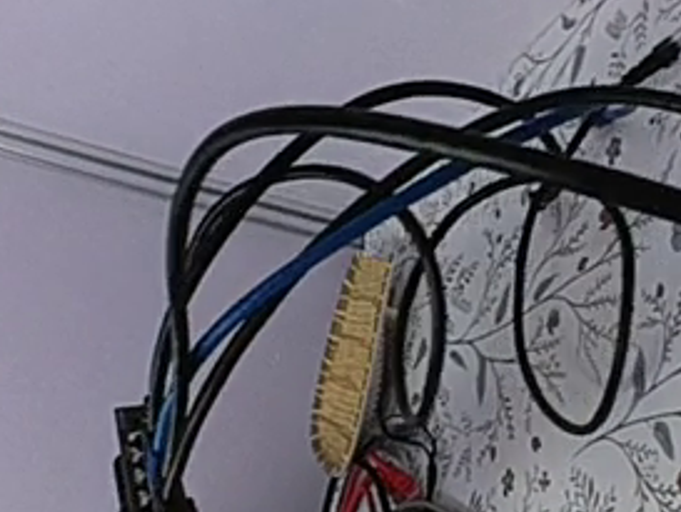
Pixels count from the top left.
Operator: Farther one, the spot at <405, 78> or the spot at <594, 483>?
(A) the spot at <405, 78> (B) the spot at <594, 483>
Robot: A
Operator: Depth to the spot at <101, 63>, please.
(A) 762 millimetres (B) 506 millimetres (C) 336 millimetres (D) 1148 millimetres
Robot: A
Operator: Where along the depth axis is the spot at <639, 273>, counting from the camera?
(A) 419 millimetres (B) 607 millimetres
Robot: A
